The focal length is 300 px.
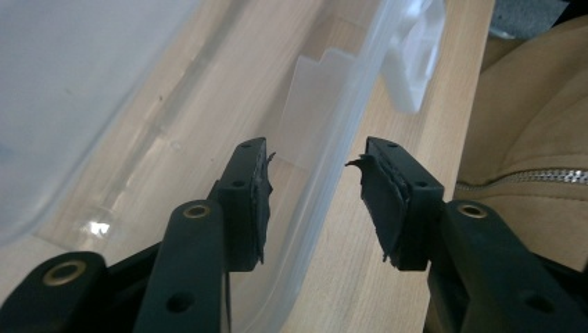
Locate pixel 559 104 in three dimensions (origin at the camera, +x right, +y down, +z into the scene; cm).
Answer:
(16.3, -3.8, 18.3)

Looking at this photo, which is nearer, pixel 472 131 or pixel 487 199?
pixel 487 199

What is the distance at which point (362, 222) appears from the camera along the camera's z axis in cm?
17.9

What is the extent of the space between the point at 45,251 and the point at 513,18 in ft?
5.00

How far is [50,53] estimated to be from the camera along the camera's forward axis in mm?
179

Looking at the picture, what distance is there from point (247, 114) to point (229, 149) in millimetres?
25

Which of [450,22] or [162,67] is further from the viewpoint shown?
[450,22]

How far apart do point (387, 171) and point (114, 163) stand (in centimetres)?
14.8

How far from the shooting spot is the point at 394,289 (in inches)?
6.71

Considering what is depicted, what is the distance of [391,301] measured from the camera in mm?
168

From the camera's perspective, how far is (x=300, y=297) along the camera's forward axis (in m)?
0.16

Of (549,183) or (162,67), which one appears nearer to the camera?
(549,183)

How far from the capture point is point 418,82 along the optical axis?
14.2 cm

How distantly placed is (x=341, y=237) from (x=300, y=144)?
0.200ft

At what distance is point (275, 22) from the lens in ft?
0.69

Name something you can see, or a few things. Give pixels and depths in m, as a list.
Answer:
- white latch [415, 58]: 0.141 m

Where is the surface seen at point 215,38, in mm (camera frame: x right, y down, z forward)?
(-52, -86, 200)

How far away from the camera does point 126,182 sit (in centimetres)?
16.4
